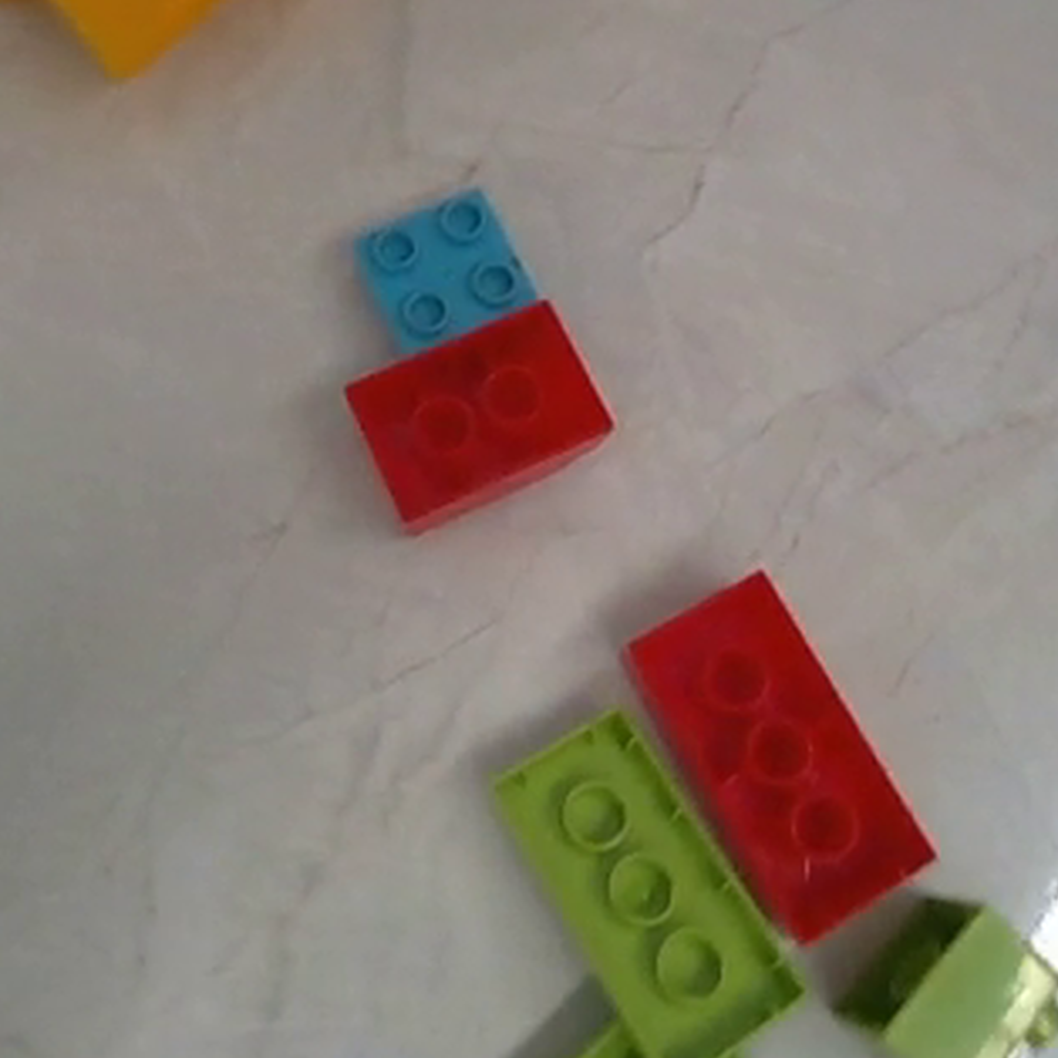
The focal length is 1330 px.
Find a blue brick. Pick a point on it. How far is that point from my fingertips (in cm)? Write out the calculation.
Where the fingertips would meet: at (528, 852), depth ≈ 9.3 cm
Blue brick: at (443, 271), depth ≈ 28.7 cm
Forward = object depth − fingertip depth = 28.7 − 9.3 = 19.4 cm
Right of the fingertips ≈ -1.7 cm
Down from the fingertips ≈ -5.3 cm
Distance = √(forward² + right² + down²) = √(19.4² + (-1.7)² + (-5.3)²) = 20.2 cm
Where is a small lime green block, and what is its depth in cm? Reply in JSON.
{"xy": [958, 988], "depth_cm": 23.4}
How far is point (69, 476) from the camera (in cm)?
28.7
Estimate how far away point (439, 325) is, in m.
0.279
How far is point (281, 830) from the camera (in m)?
0.266
